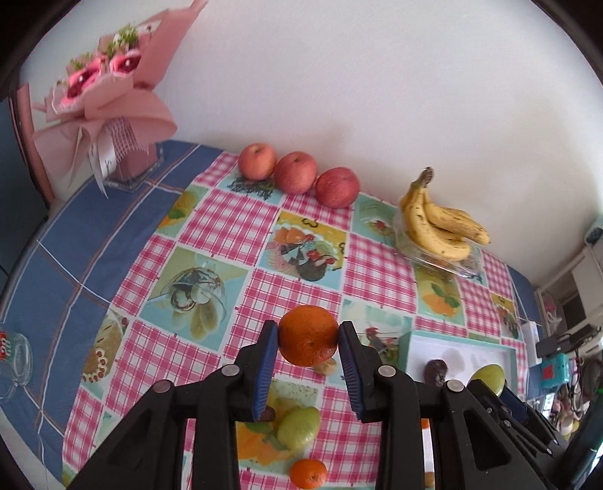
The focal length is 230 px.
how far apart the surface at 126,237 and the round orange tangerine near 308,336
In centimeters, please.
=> about 33.1 cm
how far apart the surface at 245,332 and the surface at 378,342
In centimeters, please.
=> about 17.4 cm
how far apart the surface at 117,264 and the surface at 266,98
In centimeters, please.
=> about 37.9 cm
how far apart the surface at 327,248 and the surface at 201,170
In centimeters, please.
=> about 28.5 cm
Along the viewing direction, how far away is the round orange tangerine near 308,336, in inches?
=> about 4.4 in
